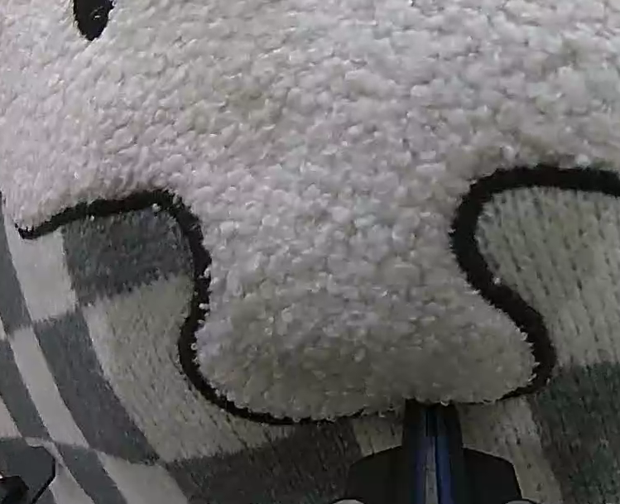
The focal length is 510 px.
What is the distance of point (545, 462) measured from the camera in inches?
3.54

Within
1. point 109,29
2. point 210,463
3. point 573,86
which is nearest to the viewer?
point 573,86

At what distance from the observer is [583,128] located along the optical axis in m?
0.069

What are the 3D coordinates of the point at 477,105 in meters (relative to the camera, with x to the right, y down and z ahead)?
(0.026, -0.024, 0.076)

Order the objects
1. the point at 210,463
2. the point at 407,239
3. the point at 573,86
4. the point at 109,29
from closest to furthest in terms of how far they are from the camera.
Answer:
1. the point at 573,86
2. the point at 407,239
3. the point at 109,29
4. the point at 210,463

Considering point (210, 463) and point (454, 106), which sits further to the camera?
point (210, 463)

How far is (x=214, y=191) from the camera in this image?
0.107 metres

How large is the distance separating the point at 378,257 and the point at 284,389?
0.041m

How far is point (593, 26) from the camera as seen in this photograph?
0.207ft

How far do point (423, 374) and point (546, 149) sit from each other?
0.161 ft

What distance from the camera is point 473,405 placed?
0.095 meters

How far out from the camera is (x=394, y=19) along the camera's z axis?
7.8 cm

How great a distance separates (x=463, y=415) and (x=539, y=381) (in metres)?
0.018

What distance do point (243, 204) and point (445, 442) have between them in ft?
0.201

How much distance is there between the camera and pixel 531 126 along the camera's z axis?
7.3 centimetres

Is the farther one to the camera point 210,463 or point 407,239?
point 210,463

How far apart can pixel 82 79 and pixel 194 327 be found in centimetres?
7.0

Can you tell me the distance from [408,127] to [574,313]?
43 mm

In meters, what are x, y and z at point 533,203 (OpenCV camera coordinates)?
(0.036, -0.008, 0.078)

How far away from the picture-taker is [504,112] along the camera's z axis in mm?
74

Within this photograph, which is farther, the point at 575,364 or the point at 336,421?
the point at 336,421

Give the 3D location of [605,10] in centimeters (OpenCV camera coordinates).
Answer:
(4.2, -3.8, 6.1)

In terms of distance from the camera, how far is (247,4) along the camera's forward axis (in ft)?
0.299
